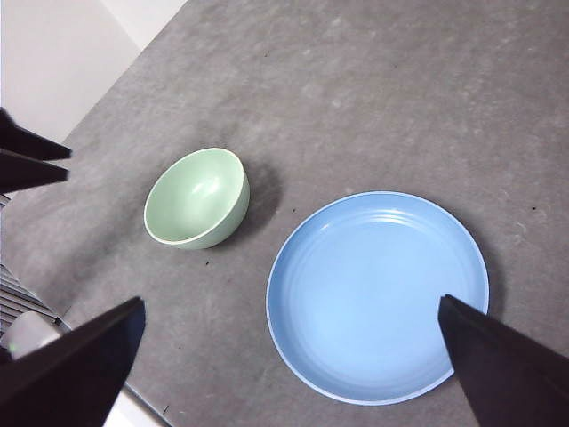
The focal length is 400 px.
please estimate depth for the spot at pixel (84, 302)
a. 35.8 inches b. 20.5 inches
b

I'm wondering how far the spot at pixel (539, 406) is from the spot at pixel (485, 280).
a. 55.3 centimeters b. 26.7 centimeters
b

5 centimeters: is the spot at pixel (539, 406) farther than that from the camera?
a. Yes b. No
a

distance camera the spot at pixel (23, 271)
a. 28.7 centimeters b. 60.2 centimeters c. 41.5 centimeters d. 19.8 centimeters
b

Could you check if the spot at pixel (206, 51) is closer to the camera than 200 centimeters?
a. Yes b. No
a

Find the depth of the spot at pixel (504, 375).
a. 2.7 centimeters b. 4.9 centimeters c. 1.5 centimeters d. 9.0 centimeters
d

